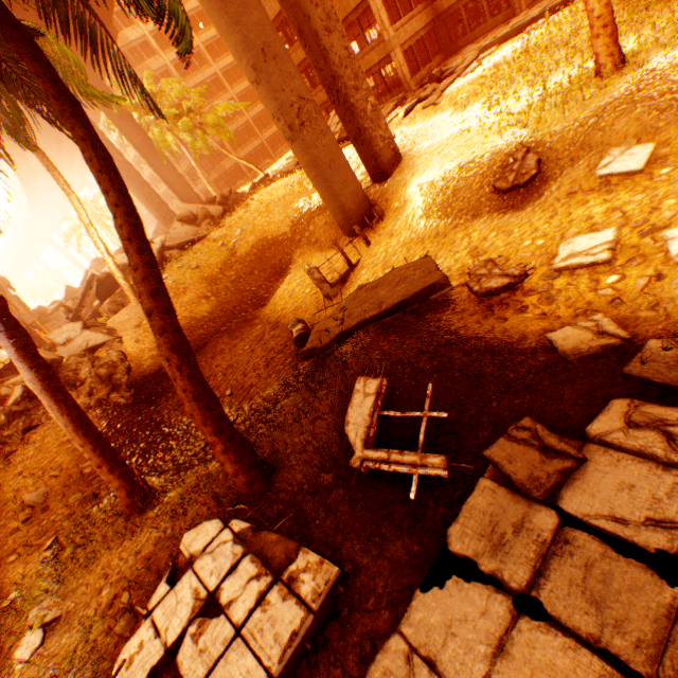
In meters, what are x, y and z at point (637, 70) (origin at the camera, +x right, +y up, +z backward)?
(7.33, 6.60, -8.34)

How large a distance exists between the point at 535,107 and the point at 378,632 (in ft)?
44.3

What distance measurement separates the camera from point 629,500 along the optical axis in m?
2.95

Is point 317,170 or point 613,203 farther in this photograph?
point 317,170

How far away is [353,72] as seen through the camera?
43.4ft

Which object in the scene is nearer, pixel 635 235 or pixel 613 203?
pixel 635 235

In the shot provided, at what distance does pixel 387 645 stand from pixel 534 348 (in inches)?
180

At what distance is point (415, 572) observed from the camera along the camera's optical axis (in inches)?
142

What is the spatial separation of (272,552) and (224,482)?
2.05 metres

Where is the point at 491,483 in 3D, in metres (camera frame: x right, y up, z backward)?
(1.64, -1.56, -3.65)

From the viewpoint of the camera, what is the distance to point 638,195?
6.70m

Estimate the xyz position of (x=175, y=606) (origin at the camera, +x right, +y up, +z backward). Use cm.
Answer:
(-181, -295, -374)

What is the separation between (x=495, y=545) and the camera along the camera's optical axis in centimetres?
321

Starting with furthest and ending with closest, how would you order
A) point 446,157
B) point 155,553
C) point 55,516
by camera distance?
point 446,157
point 55,516
point 155,553

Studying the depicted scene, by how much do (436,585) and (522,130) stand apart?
37.2 feet

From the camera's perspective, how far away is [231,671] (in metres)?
3.08

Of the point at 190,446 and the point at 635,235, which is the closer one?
the point at 635,235

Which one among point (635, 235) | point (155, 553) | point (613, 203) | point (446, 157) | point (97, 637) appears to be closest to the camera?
point (97, 637)

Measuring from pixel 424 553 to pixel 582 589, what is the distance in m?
1.48

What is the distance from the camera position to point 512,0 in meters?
19.8

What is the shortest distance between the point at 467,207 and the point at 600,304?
564 cm

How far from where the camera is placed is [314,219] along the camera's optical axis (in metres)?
17.1

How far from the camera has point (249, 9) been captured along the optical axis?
10.7 m
